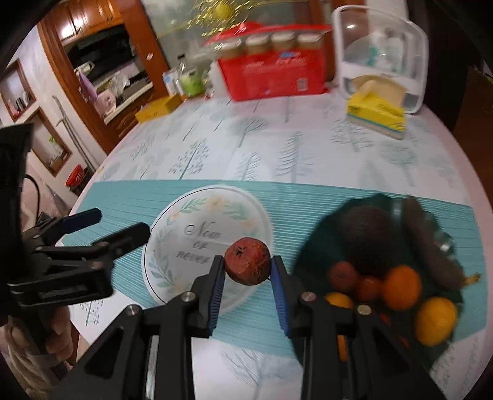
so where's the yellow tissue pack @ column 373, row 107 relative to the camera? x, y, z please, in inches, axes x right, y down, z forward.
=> (10.1, -8.3, 10.8)
